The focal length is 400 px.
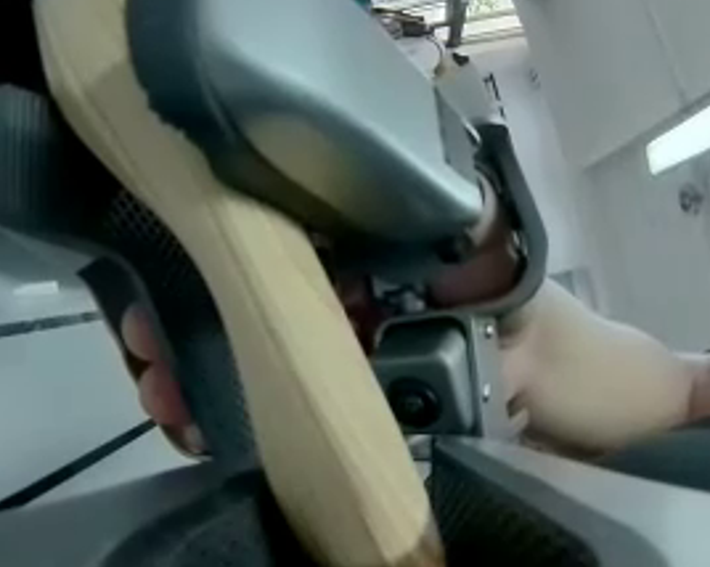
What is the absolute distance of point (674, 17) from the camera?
1.68 metres

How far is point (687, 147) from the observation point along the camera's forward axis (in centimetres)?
162.2

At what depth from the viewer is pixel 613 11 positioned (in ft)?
7.30

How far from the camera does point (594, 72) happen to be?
2755 millimetres

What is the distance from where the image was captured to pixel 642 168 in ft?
8.11

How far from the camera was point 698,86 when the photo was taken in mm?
1700

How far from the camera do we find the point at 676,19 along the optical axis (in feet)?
5.45

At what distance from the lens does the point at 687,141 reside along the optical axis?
1613 mm
